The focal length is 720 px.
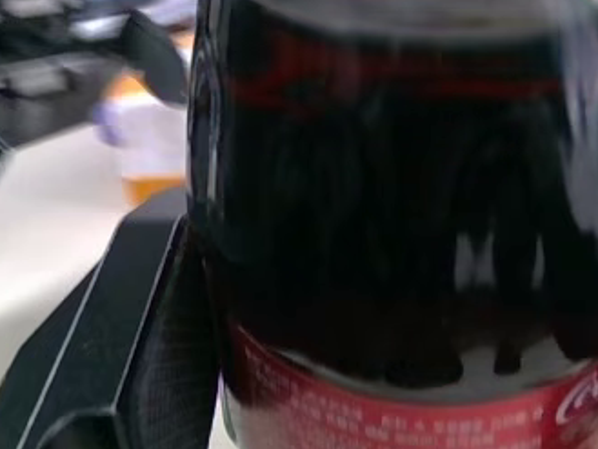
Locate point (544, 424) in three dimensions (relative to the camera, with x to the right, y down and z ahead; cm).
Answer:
(2.2, 1.7, 6.4)

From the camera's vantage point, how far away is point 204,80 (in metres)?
0.066

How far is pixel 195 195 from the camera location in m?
0.073

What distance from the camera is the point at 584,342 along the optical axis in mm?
62

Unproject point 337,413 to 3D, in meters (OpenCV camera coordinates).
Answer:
(0.003, 0.017, 0.065)

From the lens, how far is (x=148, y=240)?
0.240 ft

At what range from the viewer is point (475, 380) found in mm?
61

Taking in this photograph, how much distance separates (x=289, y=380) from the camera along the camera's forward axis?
0.067 m

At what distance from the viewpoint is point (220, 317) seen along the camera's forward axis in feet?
0.246

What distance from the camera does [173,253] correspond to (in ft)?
0.233

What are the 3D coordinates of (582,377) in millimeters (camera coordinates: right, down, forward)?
(25, 13, 64)

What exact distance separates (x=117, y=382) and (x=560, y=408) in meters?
0.038

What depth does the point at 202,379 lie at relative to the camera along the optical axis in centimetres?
7.6

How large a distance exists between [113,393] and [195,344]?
0.016 meters
